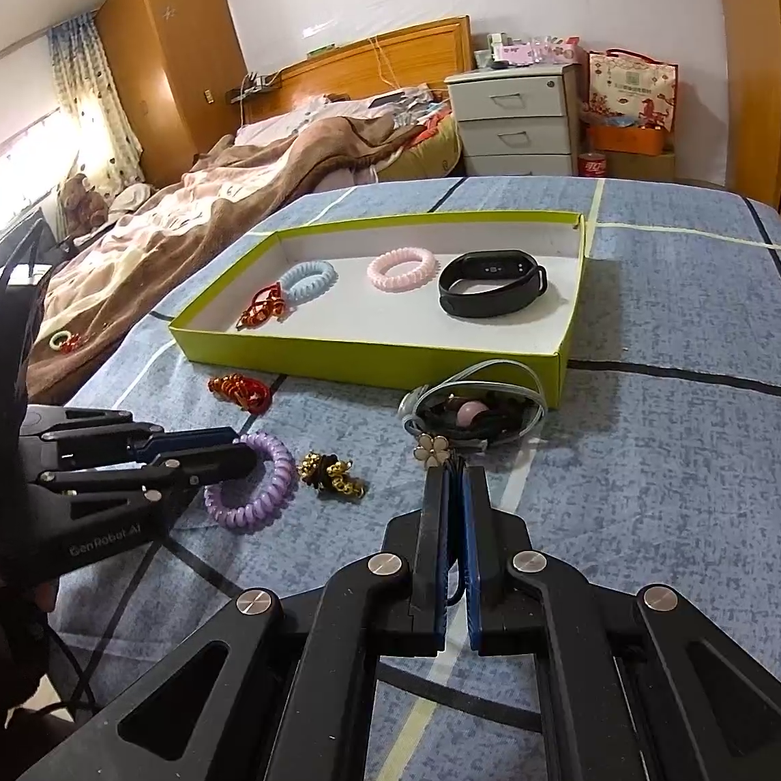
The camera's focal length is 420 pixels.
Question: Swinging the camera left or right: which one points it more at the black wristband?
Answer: right

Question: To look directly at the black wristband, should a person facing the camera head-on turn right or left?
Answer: left

